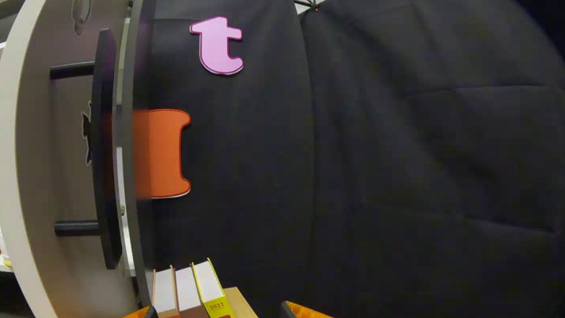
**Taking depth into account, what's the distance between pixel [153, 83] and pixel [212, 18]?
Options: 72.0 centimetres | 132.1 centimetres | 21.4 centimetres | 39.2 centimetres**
39.2 centimetres

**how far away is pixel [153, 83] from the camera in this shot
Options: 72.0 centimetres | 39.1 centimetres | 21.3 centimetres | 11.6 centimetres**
72.0 centimetres

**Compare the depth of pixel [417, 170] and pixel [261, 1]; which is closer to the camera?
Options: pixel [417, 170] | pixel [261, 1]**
pixel [417, 170]

